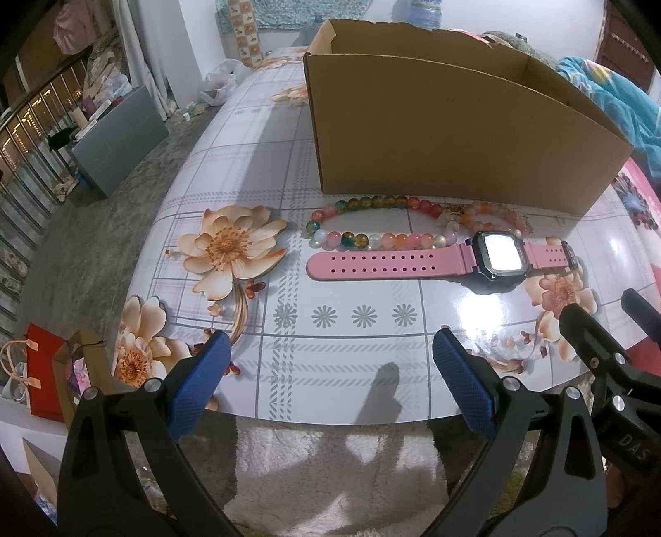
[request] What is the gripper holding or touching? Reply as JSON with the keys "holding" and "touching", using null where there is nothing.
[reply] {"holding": null, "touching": null}
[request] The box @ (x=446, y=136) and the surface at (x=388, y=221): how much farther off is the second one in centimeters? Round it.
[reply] 4 cm
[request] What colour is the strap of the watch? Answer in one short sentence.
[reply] The watch strap is pink.
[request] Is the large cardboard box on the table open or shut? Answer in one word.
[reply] Open
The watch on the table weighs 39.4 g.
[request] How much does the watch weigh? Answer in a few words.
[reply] 39.4 g
